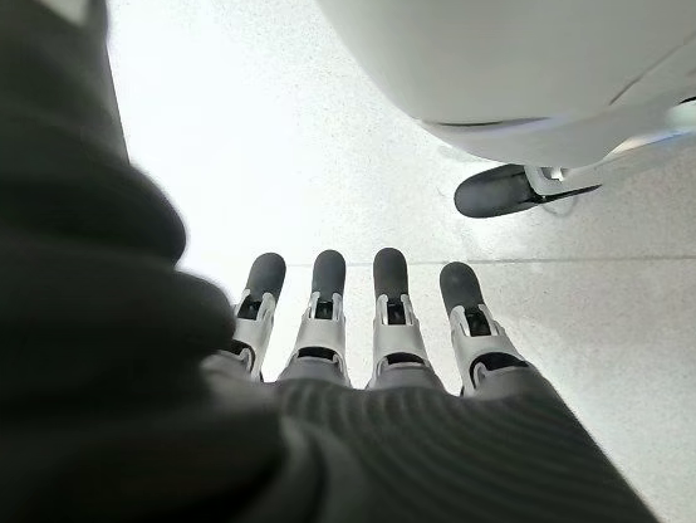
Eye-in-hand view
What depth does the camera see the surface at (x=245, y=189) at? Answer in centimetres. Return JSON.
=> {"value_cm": 66.7}
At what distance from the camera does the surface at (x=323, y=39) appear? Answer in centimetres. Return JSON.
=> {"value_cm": 56.8}
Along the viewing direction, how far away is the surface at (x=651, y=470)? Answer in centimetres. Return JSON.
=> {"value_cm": 52.4}
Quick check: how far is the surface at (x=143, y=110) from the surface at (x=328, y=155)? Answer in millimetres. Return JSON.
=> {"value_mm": 396}
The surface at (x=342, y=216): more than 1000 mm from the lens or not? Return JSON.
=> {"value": false}
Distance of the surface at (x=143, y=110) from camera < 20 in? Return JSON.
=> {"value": false}
